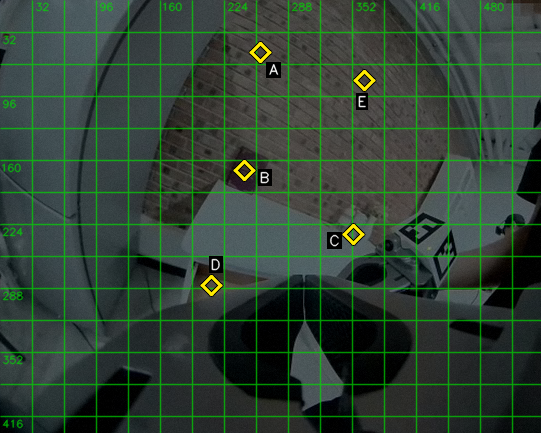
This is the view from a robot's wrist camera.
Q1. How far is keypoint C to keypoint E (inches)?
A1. 43 inches

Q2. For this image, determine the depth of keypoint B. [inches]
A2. 33 inches

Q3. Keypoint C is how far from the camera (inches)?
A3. 44 inches

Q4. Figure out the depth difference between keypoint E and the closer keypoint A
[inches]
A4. 4 inches

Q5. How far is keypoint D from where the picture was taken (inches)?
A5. 23 inches

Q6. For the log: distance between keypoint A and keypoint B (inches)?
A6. 25 inches

